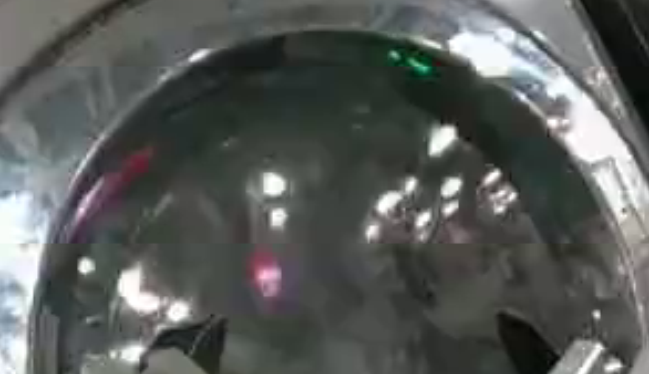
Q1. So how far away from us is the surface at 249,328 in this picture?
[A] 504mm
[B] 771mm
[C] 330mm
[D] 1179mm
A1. [A]

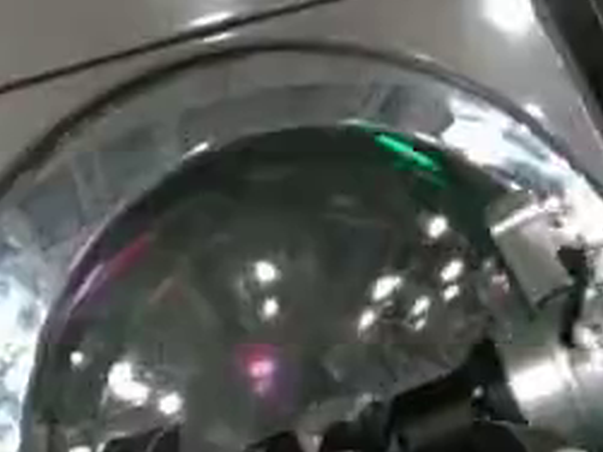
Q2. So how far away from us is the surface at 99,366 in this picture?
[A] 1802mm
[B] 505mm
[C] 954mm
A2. [B]

